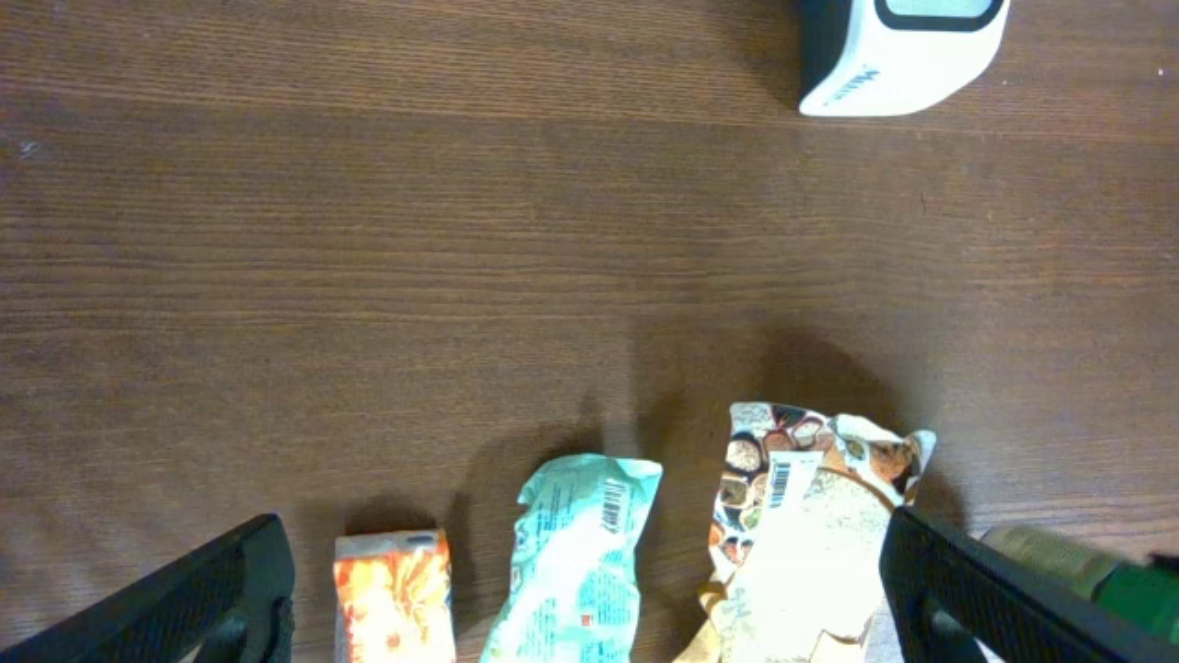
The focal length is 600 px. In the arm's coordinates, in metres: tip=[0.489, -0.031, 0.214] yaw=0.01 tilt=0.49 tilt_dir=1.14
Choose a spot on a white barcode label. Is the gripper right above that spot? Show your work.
White barcode label: at (616, 488)
Going straight down, the gripper lands at: (495, 391)
Error right in the image: about 0.056 m
Error up in the image: about -0.045 m
Image right, in the arm's axes = (cos(yaw), sin(yaw)) = (cos(0.01), sin(0.01)) = (1.000, 0.010)
Image up, in the arm's axes = (-sin(yaw), cos(yaw)) = (-0.010, 1.000)
Move = error right * image right + error up * image up = 0.056 * (1.000, 0.010) + (-0.045) * (-0.010, 1.000) = (0.056, -0.044) m
Target = tip + move = (0.489, -0.031) + (0.056, -0.044) = (0.545, -0.075) m
Distance to move = sqrt(0.056^2 + (-0.044)^2) = 0.071 m
Lined up (within 0.02 m)? 0.071 >= 0.02, so no
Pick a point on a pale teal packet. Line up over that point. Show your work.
Pale teal packet: at (566, 619)
Going straight down, the gripper lands at: (495, 391)
Error right in the image: about 0.032 m
Error up in the image: about -0.107 m
Image right, in the arm's axes = (cos(yaw), sin(yaw)) = (cos(0.01), sin(0.01)) = (1.000, 0.010)
Image up, in the arm's axes = (-sin(yaw), cos(yaw)) = (-0.010, 1.000)
Move = error right * image right + error up * image up = 0.032 * (1.000, 0.010) + (-0.107) * (-0.010, 1.000) = (0.033, -0.107) m
Target = tip + move = (0.489, -0.031) + (0.033, -0.107) = (0.522, -0.138) m
Distance to move = sqrt(0.033^2 + (-0.107)^2) = 0.112 m
Lined up before moving (within 0.02 m)? 0.112 >= 0.02, so no
